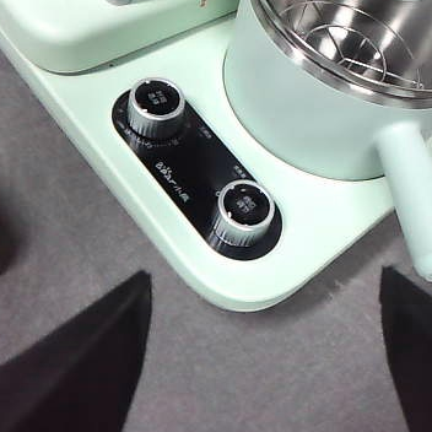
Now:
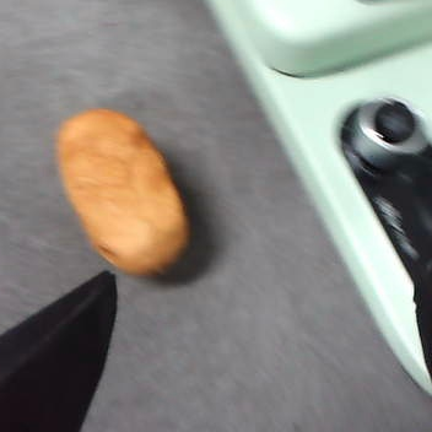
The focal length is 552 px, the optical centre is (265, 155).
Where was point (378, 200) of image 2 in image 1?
[156, 164]
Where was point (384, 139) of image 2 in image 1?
[150, 111]
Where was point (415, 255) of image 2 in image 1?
[190, 200]
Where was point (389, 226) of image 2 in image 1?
[168, 183]
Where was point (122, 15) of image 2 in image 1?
out of view
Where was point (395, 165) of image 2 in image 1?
[169, 134]
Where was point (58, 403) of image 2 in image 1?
on the gripper
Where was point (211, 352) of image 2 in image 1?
[26, 333]
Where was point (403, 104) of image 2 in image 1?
[162, 82]
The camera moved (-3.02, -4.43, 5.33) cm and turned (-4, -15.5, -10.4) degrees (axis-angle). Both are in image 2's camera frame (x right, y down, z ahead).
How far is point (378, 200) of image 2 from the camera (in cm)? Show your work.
Match in image 1: (156, 164)
Lens distortion: small
Without the rotation = (156, 164) rotated by (4, 15.5, 10.4) degrees = (310, 119)
Disparity in y = 119 - 200 = -81 px
Pixels from centre = 119 - 155 = -36 px
Depth = (focal length * move down - pixels from centre * move ahead) / disparity = (552 * (-4.43) - (-36) * 5.33) / (-81) = (-2445.36 - (-191.88)) / (-81) = -2253.48 / (-81) = 27.8 cm
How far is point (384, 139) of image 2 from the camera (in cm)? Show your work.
Match in image 1: (150, 111)
Lens distortion: small
Without the rotation = (150, 111) rotated by (4, 15.5, 10.4) degrees = (313, 67)
Disparity in y = 67 - 139 = -72 px
Pixels from centre = 67 - 155 = -88 px
Depth = (focal length * move down - pixels from centre * move ahead) / disparity = (552 * (-4.43) - (-88) * 5.33) / (-72) = (-2445.36 - (-469.04)) / (-72) = -1976.32 / (-72) = 27.4 cm
